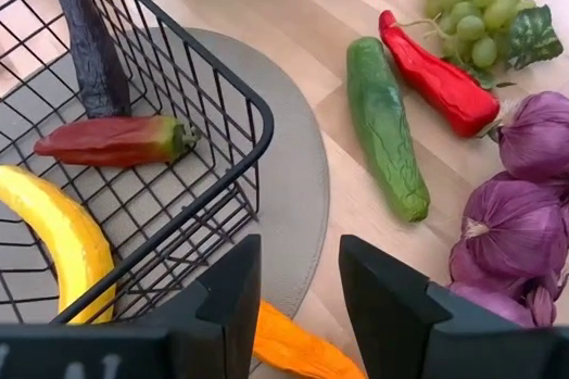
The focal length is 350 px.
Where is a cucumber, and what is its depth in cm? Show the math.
Location: (376, 102)
Endpoints: (357, 138), (407, 124)
Span in the image = √((407 - 357)² + (138 - 124)²) = 52 px
Physical span ≈ 3.8 cm
Distance = focal length × physical span / span in the image = 350 × 3.8 / 52 = 25.6 cm
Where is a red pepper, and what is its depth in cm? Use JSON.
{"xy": [467, 105], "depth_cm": 25.5}
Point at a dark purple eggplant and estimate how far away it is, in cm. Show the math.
Location: (103, 84)
Endpoints: (73, 58), (116, 49)
Span in the image = √((116 - 73)² + (58 - 49)²) = 44 px
Physical span ≈ 3.5 cm
Distance = focal length × physical span / span in the image = 350 × 3.5 / 44 = 27.8 cm
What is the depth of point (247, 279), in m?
0.07
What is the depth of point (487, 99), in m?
0.25
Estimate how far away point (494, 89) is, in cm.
28.5
